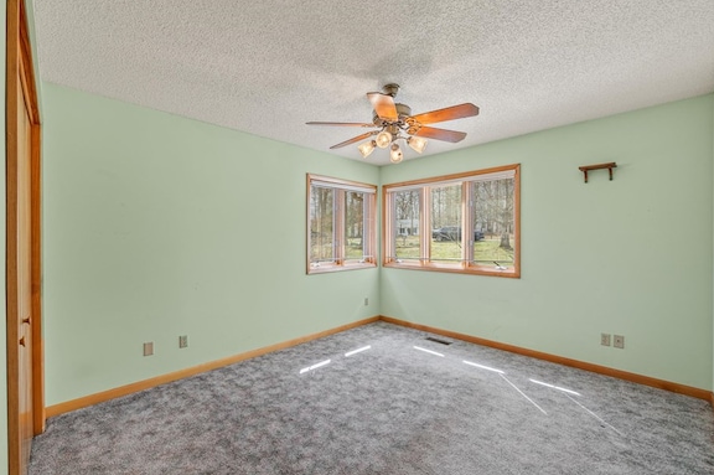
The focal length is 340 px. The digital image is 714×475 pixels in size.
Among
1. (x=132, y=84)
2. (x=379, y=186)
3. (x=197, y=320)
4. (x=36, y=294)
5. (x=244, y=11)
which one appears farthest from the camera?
(x=379, y=186)

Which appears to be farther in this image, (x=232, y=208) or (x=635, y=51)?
(x=232, y=208)

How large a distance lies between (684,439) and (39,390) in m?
4.33

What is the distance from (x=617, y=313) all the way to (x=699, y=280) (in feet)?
2.12

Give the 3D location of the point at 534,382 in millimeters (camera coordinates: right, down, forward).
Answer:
(1636, 1344, 3176)

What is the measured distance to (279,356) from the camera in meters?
3.81

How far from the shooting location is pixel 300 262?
4340 mm

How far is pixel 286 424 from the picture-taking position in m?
2.41

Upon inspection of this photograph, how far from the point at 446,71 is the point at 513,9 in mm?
654

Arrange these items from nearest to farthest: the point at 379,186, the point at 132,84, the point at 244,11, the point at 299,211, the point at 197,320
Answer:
the point at 244,11
the point at 132,84
the point at 197,320
the point at 299,211
the point at 379,186

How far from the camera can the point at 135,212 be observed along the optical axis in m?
2.96

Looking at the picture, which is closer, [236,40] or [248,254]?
[236,40]

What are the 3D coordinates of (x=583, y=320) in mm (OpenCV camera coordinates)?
(2289, 849, 3520)

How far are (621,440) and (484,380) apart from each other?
1100 millimetres

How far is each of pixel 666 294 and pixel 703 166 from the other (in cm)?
111

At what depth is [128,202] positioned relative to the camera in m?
2.93

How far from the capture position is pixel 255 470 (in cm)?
193

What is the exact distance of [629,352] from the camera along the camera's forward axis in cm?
324

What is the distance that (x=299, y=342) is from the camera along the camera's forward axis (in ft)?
14.0

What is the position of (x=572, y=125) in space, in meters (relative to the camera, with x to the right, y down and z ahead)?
(2.21, -1.14, 3.63)

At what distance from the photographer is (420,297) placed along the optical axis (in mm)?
4926

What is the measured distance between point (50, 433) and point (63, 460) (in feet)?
1.39

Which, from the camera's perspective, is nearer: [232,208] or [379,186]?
[232,208]
